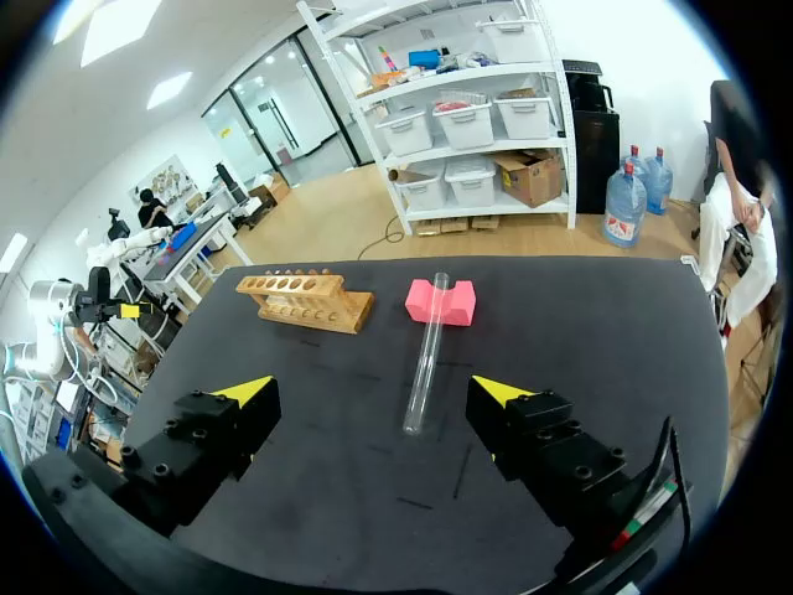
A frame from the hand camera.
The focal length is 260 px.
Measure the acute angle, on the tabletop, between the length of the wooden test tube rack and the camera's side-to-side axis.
19°.
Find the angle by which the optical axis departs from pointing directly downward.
45°.
